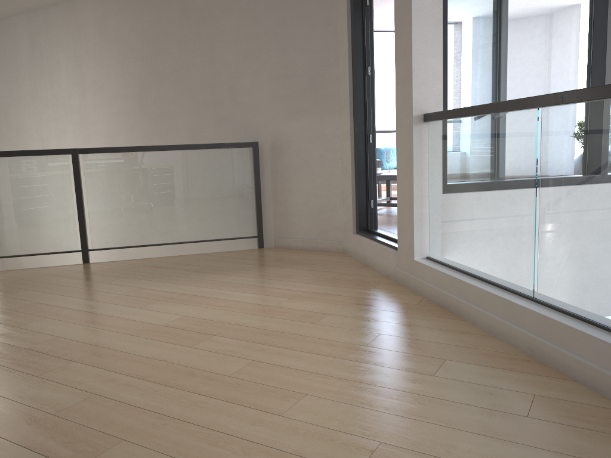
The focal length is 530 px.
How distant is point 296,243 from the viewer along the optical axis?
492 centimetres

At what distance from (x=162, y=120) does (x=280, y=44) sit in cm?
162

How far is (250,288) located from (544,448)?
228 cm

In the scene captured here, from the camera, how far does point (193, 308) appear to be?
3162 millimetres

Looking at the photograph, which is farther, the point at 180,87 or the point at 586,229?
the point at 180,87

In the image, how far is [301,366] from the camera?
7.40 feet

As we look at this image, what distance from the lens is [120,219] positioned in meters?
4.70

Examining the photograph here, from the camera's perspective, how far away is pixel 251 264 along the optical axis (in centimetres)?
433

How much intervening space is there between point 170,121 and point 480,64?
327cm

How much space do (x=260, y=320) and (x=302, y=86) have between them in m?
2.51

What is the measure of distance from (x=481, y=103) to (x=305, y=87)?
1.69 m

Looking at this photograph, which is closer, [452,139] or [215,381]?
[215,381]

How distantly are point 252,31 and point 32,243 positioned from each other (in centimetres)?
269

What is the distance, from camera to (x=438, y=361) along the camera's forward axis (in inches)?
88.5

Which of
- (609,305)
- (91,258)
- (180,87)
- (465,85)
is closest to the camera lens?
(609,305)

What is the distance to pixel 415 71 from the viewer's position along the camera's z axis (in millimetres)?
3167

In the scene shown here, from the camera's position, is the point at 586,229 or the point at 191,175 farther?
the point at 191,175

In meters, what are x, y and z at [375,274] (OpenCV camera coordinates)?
(0.51, 0.33, 3.84)

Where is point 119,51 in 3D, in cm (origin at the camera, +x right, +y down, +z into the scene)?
(-202, -192, 574)

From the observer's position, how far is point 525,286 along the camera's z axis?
7.98 ft

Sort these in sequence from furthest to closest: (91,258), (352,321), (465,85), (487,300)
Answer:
(91,258)
(465,85)
(352,321)
(487,300)

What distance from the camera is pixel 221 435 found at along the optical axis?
1.73 meters

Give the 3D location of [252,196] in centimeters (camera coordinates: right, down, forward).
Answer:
(-51, -31, 512)
